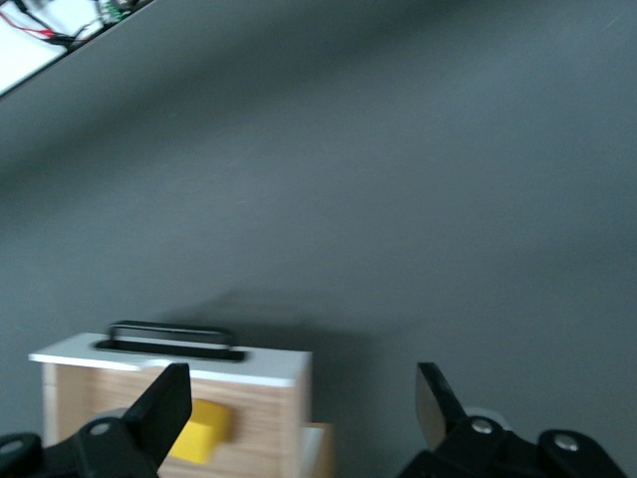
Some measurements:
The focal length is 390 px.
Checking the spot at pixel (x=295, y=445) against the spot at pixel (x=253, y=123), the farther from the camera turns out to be the spot at pixel (x=253, y=123).
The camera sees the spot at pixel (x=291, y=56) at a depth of 51 cm.
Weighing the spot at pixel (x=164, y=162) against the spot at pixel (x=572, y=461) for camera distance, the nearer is the spot at pixel (x=572, y=461).
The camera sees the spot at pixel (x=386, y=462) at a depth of 58 cm.
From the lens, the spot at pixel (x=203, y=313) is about 59 cm away.
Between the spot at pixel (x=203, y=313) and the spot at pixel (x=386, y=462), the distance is 36 cm.
